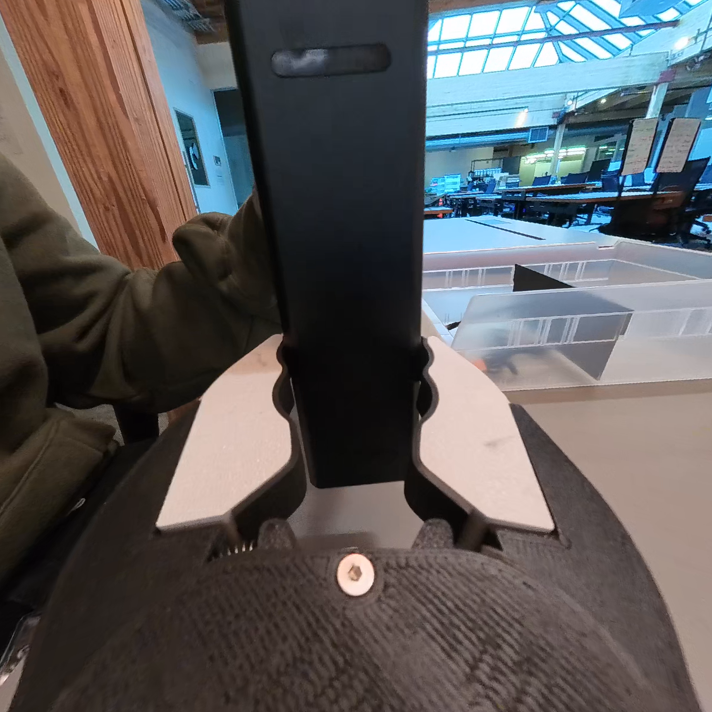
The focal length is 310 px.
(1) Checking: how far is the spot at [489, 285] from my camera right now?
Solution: 17.5 in
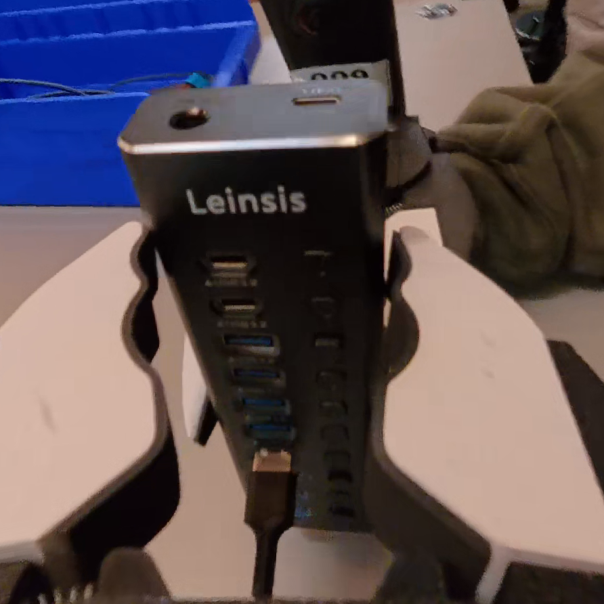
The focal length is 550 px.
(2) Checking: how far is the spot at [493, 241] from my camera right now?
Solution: 11.9 in
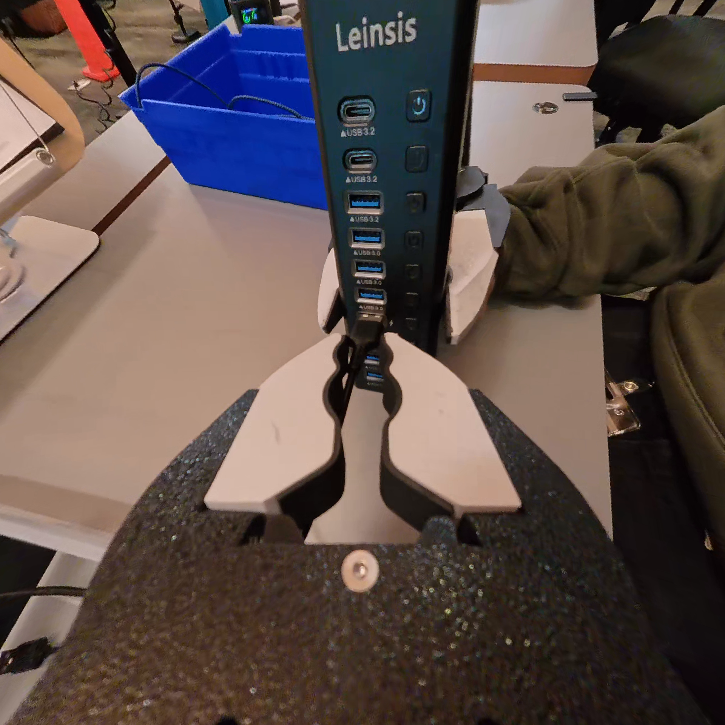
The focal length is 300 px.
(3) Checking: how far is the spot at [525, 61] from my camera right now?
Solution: 19.4 in
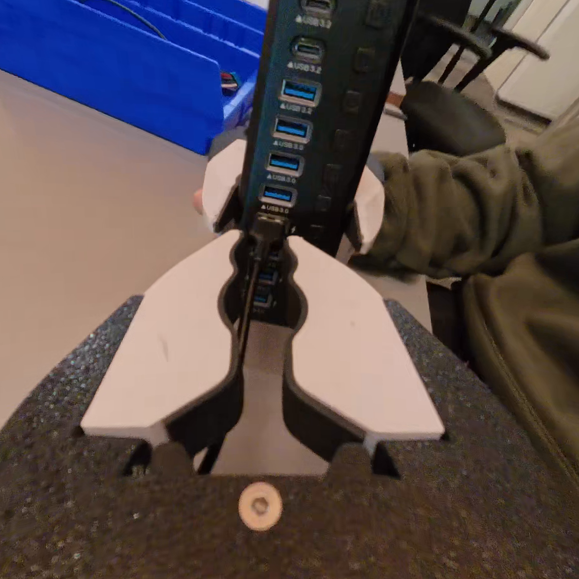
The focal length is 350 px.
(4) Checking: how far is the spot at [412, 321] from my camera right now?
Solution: 3.5 in
